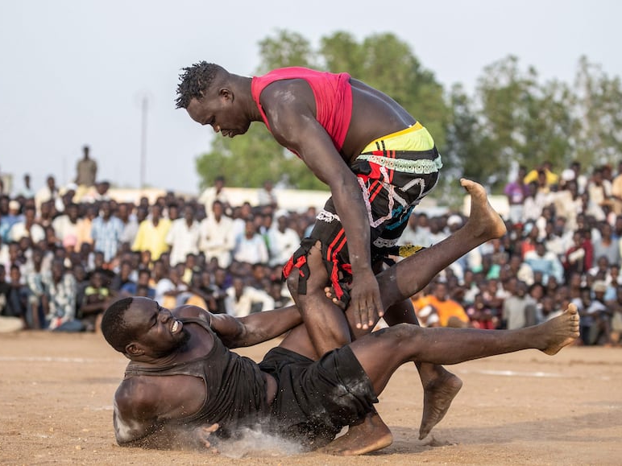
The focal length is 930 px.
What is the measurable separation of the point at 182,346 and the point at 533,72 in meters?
40.8

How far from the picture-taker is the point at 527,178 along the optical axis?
1840 cm

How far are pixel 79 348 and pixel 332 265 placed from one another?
7.58 m

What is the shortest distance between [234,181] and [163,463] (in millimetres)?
40049

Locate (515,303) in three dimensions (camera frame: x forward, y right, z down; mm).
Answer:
(13596, 2993, 1027)

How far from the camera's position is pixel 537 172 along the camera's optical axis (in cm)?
1681

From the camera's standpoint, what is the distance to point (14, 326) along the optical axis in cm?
1363

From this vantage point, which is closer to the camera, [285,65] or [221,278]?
[221,278]

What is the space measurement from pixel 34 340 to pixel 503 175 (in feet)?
120

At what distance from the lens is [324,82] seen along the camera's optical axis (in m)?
4.88

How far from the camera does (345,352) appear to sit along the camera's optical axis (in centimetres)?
467

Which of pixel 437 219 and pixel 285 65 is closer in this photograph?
pixel 437 219

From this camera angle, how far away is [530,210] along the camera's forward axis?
16.1 m

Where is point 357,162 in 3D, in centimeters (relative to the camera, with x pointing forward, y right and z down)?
(496, 25, -37)

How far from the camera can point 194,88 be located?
194 inches

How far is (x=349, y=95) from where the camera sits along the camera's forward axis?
16.3ft

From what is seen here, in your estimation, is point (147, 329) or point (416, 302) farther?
point (416, 302)

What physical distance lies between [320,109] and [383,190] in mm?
569

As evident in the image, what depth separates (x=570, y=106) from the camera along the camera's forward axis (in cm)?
4282

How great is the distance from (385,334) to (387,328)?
0.22 ft

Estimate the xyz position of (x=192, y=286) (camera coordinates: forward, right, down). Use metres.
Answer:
(13.71, -1.74, 0.80)

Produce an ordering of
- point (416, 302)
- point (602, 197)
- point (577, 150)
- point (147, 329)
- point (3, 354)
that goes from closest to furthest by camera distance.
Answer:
point (147, 329), point (3, 354), point (416, 302), point (602, 197), point (577, 150)

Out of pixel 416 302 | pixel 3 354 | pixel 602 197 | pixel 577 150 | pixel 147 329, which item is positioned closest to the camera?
pixel 147 329
